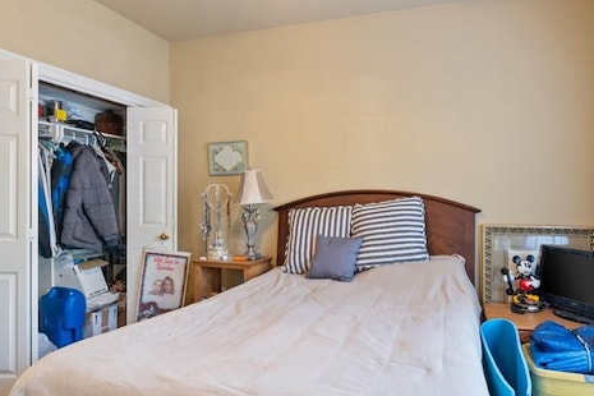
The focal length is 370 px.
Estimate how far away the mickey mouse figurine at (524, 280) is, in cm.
233.2
